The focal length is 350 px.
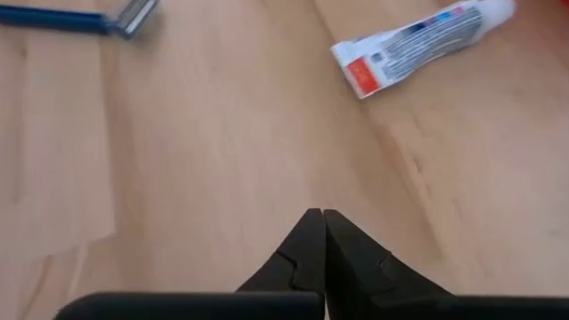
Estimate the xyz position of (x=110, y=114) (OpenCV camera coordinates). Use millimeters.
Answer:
(-97, -25, 196)

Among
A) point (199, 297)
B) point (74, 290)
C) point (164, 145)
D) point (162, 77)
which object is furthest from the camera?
point (162, 77)

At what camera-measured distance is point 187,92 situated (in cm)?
19.9

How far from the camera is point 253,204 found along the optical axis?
16.7 cm

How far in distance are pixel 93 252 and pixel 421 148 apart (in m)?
0.16

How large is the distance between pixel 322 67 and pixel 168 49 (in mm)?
94

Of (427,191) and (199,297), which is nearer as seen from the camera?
(199,297)

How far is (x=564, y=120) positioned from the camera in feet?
0.57

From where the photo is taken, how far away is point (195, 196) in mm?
171

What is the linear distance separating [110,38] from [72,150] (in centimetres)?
7.9

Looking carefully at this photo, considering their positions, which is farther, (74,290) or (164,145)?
(164,145)

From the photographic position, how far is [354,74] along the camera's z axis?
0.589 feet

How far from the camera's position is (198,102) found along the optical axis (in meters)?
0.20

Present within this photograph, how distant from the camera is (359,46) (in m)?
0.18

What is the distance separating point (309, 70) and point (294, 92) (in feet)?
0.06

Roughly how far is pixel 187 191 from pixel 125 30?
0.337ft

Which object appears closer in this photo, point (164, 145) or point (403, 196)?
point (403, 196)

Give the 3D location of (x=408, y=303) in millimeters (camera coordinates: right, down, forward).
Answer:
(17, 19, 46)

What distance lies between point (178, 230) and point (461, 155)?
141mm

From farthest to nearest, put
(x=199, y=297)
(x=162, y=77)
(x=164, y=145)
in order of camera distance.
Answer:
(x=162, y=77)
(x=164, y=145)
(x=199, y=297)

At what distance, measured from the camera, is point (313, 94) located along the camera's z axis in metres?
0.19

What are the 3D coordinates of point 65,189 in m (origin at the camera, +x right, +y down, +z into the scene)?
(-0.111, 0.015, 0.178)

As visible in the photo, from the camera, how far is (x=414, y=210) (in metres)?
0.16
